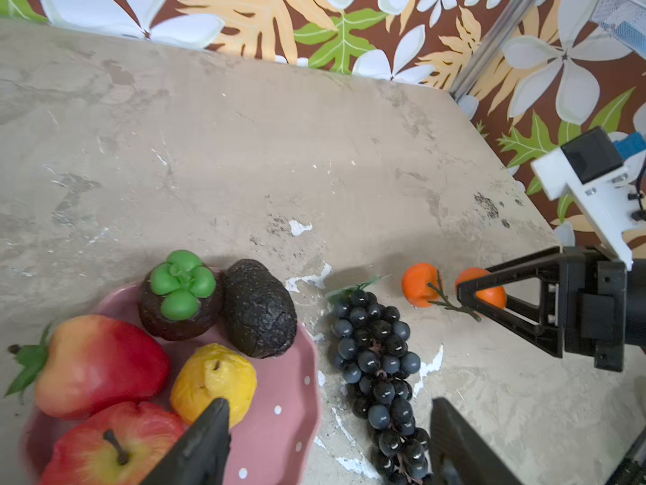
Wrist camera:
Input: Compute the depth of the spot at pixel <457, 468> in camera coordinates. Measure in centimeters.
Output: ~7.5 cm
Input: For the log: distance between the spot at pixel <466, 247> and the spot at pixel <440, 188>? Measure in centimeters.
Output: ~11.3 cm
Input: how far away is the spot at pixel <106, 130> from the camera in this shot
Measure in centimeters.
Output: ~34.2 cm
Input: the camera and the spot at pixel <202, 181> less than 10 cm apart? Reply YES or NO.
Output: NO
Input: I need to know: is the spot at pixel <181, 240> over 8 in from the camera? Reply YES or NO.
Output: YES
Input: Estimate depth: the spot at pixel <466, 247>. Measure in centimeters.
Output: ~47.1 cm
